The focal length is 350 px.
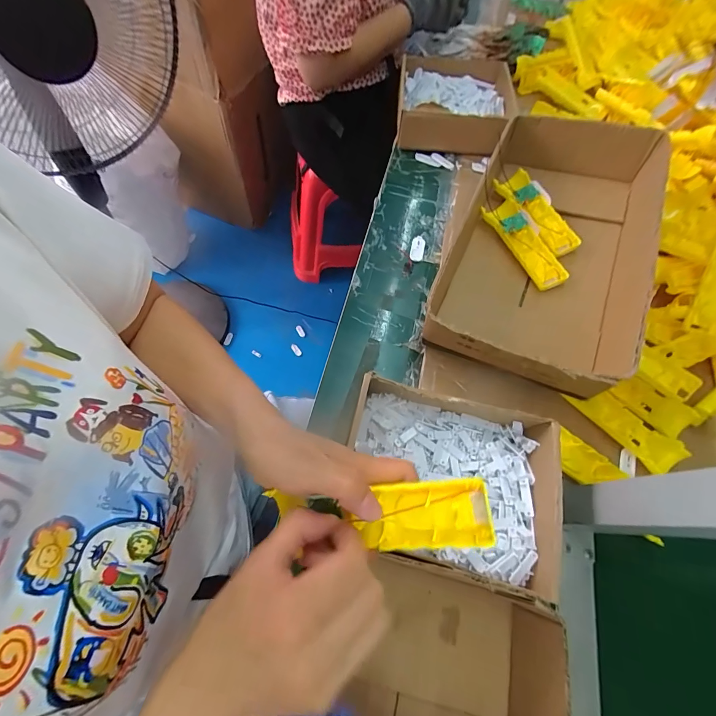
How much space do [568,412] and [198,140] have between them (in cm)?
135.0

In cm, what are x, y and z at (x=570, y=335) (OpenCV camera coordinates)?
(28.8, -3.0, 46.9)

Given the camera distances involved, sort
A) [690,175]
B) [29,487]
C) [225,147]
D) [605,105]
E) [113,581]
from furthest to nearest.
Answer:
[225,147]
[605,105]
[690,175]
[113,581]
[29,487]

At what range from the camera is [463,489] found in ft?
0.760

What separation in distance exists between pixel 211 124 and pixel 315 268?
55.7cm

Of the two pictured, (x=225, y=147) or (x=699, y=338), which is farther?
(x=225, y=147)

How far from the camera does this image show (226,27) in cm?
102.2

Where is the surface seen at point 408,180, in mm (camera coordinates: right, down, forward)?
(92, -326, 634)

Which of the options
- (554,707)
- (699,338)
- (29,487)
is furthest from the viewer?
(699,338)

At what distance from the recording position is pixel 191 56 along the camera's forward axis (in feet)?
3.046

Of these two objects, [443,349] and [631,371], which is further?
[443,349]

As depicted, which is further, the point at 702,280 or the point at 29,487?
the point at 702,280

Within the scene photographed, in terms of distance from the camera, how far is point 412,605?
0.341 m

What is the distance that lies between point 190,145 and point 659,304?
140.4 centimetres

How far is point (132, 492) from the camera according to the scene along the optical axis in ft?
0.718

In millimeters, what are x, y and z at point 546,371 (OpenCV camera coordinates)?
(206, 15, 376)

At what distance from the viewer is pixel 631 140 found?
519mm

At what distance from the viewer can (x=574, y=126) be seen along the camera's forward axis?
1.757 ft

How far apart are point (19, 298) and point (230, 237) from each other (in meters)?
1.591

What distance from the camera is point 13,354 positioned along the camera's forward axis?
17.3cm

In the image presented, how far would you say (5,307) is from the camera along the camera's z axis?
0.170m

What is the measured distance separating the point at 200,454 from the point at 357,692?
25.7cm

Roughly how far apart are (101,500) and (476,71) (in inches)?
37.34
